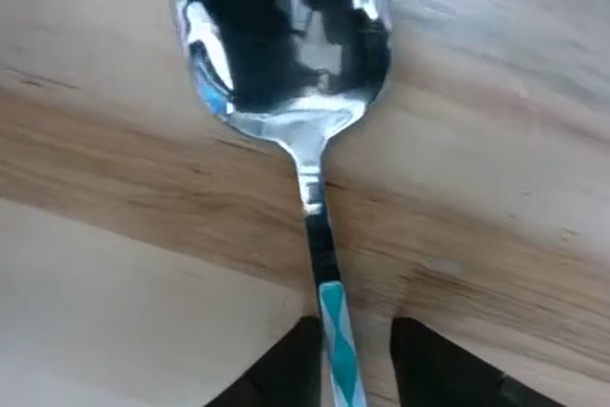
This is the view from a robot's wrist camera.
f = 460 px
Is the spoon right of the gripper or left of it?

left

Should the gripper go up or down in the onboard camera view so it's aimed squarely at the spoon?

up

